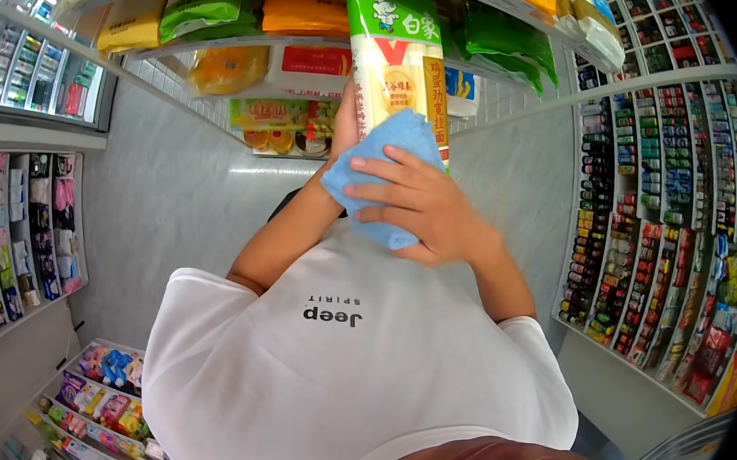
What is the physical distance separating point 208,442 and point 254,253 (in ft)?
0.896

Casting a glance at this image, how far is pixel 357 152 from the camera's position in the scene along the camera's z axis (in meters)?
0.280

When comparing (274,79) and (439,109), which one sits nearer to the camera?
(439,109)

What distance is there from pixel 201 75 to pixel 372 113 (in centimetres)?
50.2

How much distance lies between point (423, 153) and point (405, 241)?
0.096 meters

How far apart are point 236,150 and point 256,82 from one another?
96.7 cm

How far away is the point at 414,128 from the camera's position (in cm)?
27.2

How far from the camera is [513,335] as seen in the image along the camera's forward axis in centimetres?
33.3

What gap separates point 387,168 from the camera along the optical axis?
0.275 m

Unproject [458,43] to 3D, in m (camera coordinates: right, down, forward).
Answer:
(0.141, -0.278, 0.339)

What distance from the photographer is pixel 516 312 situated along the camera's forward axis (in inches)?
15.33

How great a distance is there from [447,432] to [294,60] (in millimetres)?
670

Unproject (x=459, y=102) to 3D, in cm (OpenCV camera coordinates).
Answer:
(21.6, -29.7, 58.7)

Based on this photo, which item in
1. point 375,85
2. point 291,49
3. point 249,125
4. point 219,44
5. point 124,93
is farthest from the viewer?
point 124,93

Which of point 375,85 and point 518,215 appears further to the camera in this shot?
point 518,215

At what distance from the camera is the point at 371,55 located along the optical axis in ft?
0.796

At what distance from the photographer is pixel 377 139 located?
0.272m

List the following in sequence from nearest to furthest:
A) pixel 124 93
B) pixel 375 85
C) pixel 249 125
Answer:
1. pixel 375 85
2. pixel 249 125
3. pixel 124 93

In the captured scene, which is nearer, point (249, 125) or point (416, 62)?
point (416, 62)

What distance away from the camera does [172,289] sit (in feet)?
0.791

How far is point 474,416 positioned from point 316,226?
10.86 inches

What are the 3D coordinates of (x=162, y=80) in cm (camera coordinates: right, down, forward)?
(-41.7, -31.8, 40.6)

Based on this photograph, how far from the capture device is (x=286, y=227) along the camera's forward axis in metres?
0.352
